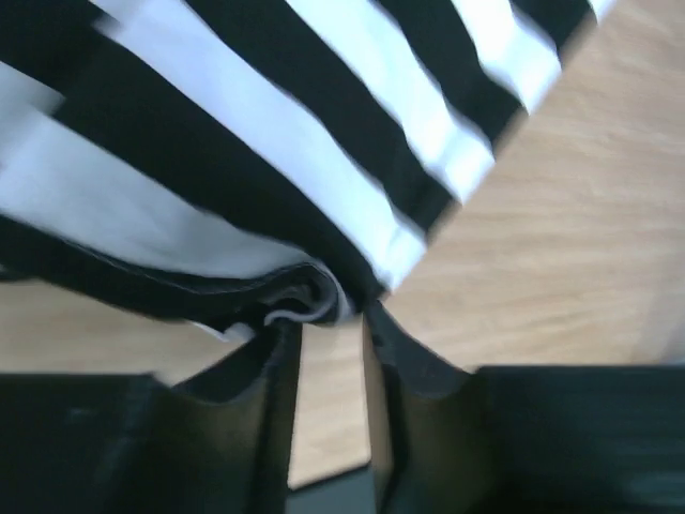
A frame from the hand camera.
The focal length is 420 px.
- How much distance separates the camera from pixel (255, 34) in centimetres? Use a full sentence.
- The photo places pixel (255, 34) at a depth of 11.3 centimeters.
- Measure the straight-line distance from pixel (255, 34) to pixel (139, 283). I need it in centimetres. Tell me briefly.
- Straight-line distance, pixel (255, 34) to pixel (139, 283): 7.6 centimeters.
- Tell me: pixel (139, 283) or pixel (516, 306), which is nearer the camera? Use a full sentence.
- Depth-wise, of pixel (139, 283) and pixel (516, 306), the nearer is pixel (139, 283).
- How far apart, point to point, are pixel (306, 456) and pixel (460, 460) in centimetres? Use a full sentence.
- A straight line from pixel (306, 456) to pixel (460, 460) would be 15.2 centimeters long.
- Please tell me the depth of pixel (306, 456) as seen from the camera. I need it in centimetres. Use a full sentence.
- The camera sees pixel (306, 456) at a depth of 18.1 centimeters.
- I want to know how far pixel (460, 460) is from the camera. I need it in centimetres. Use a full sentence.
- The photo places pixel (460, 460) at a depth of 4.6 centimeters.
